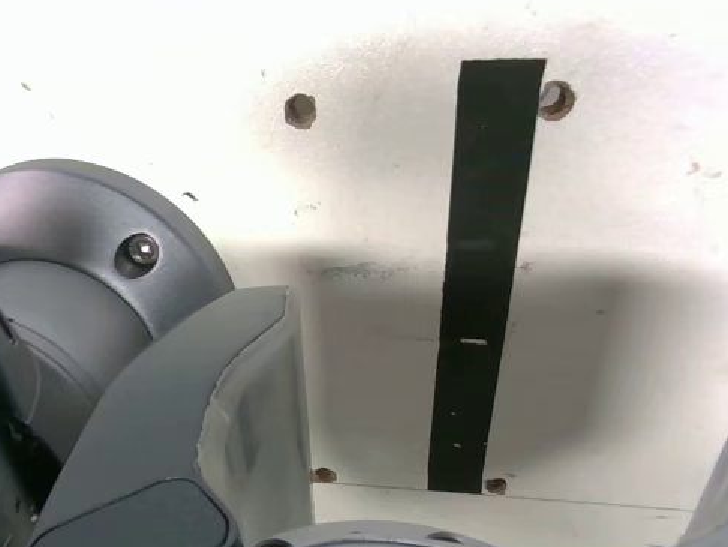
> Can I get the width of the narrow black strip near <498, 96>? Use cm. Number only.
1.9
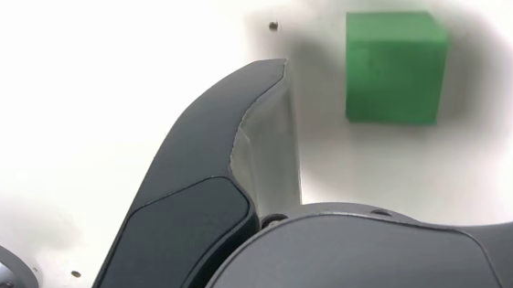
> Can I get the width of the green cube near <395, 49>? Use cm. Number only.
3.9
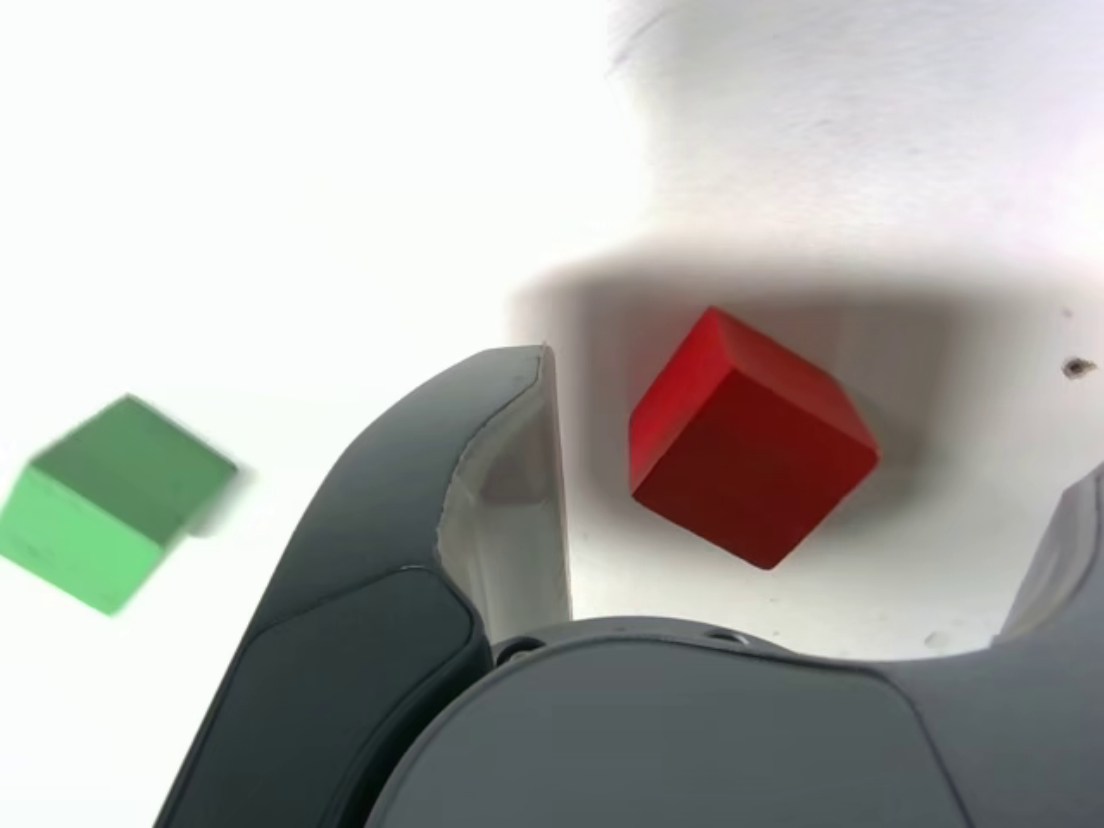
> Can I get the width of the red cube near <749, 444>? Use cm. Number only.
5.4
